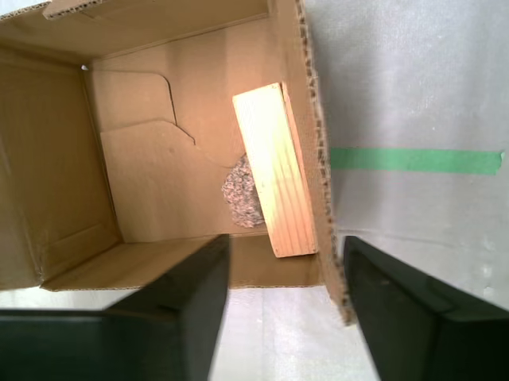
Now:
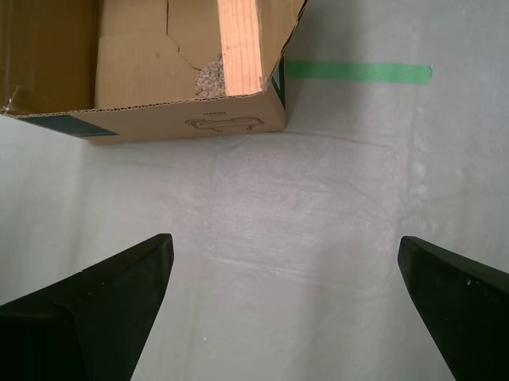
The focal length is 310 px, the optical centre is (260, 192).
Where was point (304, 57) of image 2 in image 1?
[344, 144]
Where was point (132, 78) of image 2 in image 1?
[149, 178]
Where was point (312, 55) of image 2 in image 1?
[353, 141]
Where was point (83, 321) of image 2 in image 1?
on the gripper
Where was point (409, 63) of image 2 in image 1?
[475, 148]
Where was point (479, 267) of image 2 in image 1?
on the gripper
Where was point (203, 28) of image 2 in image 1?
[219, 115]
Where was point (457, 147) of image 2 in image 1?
out of view
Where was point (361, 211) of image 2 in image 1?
hidden
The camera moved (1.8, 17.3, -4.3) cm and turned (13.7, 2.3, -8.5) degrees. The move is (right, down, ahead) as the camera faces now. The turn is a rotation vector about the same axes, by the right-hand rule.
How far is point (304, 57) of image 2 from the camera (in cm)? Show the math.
Same point in image 1: (344, 144)
Lens distortion: small
Without the rotation = (344, 144) rotated by (-13.7, -2.3, 8.5) degrees = (331, 230)
Disparity in y = 230 - 57 = 173 px
Pixels from centre = 230 - 192 = 38 px
Depth = (focal length × move down - pixels from centre × move ahead) / disparity = (310 × 17.3 - 38 × (-4.3)) / 173 = (5363 - (-163.4)) / 173 = 5526.4 / 173 = 31.9 cm
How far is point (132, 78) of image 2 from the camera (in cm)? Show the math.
Same point in image 1: (149, 178)
Lens distortion: small
Without the rotation = (149, 178) rotated by (-13.7, -2.3, 8.5) degrees = (131, 235)
Disparity in y = 235 - 78 = 157 px
Pixels from centre = 235 - 192 = 43 px
Depth = (focal length × move down - pixels from centre × move ahead) / disparity = (310 × 17.3 - 43 × (-4.3)) / 157 = (5363 - (-184.9)) / 157 = 5547.9 / 157 = 35.3 cm
